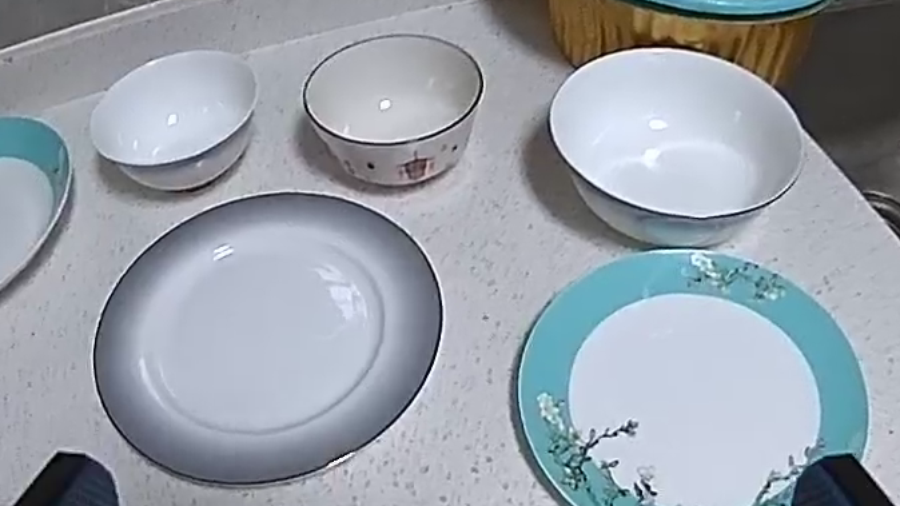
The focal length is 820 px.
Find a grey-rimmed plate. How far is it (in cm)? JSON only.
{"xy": [266, 338], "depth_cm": 46.5}
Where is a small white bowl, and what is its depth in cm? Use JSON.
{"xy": [172, 118], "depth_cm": 57.6}
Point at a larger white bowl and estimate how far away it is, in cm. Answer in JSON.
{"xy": [673, 140], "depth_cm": 57.1}
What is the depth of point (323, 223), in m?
0.526
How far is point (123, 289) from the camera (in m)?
0.483
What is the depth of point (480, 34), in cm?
67.6
